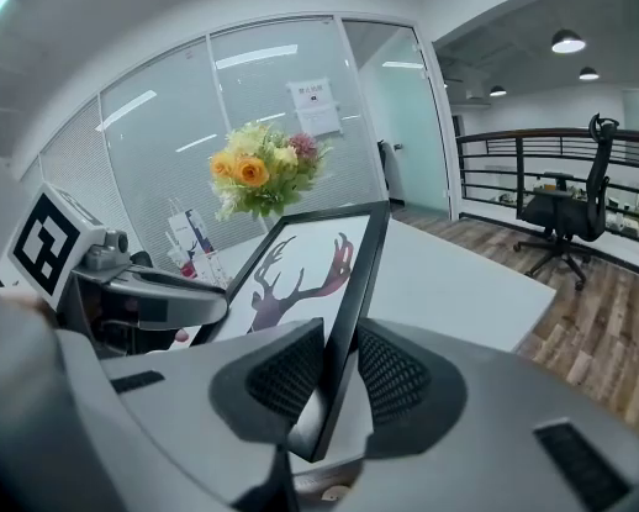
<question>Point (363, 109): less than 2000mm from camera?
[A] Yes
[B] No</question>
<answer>[A] Yes</answer>
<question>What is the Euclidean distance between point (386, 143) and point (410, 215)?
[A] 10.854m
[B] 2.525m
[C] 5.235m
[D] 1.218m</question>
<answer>[D] 1.218m</answer>
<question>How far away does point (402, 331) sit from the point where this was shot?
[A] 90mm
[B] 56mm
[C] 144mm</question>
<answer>[A] 90mm</answer>
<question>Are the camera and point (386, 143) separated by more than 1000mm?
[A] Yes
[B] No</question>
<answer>[A] Yes</answer>
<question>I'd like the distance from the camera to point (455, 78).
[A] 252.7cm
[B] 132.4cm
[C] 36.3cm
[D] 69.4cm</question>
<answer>[A] 252.7cm</answer>
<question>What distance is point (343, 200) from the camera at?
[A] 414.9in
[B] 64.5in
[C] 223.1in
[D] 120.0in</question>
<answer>[B] 64.5in</answer>
